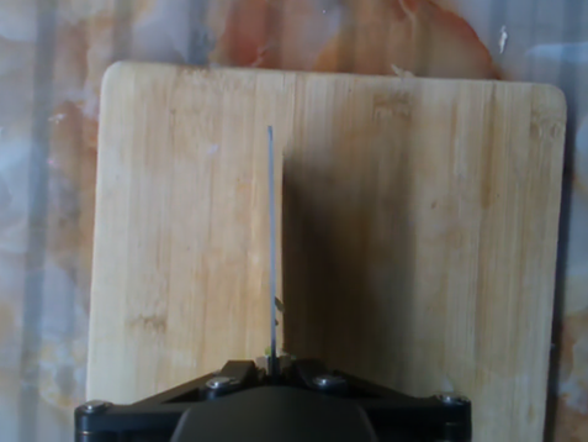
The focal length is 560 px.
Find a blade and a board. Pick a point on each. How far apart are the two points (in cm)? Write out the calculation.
Blade: pixel (271, 220), depth ≈ 28.2 cm
Board: pixel (417, 245), depth ≈ 28.5 cm
Gap across the image ≈ 7.5 cm
Depth gap = 28.5 - 28.2 = 0.3 cm
Distance = √(gap across the image² + depth gap²) = √(7.5² + 0.3²) = 7.5 cm
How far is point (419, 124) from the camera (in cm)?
28.2
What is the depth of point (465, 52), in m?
0.299
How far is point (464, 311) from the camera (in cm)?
28.6
